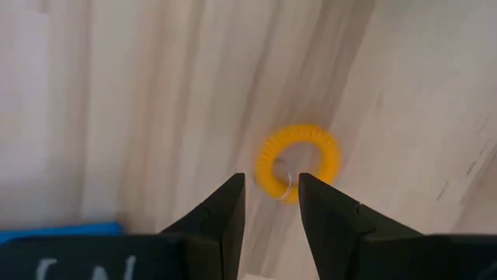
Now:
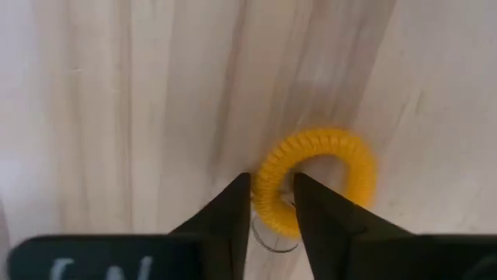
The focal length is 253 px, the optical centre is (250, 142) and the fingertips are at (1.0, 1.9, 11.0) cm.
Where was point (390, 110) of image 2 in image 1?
[359, 109]
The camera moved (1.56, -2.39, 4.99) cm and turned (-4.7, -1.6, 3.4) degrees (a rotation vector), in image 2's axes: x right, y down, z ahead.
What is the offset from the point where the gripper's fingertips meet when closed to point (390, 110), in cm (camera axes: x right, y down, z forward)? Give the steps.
Same point in image 1: (359, 109)
Lens distortion: small
With the camera's turn undone = (359, 109) rotated by (4.7, 1.6, -3.4) degrees = (366, 80)
Disparity in y = 80 - 110 = -30 px
Pixels from centre = 80 - 142 = -62 px
Depth = (focal length · move down - pixels from centre · move ahead) / disparity = (253 · (-2.39) - (-62) · 4.99) / (-30) = (-604.67 - (-309.38)) / (-30) = -295.29 / (-30) = 9.8 cm
Right of the camera = (x - centre x) · depth / focal length = (390 - 250) · 9.8 / 253 = 5.4 cm
Down from the camera = (y - centre y) · depth / focal length = (110 - 142) · 9.8 / 253 = -1.2 cm
From the fingertips = (right, down, depth) - fingertips = (5.4, -1.2, 9.8) - (1.0, 1.9, 11.0) = (4.4, -3.1, -1.2) cm
Between the fingers? no
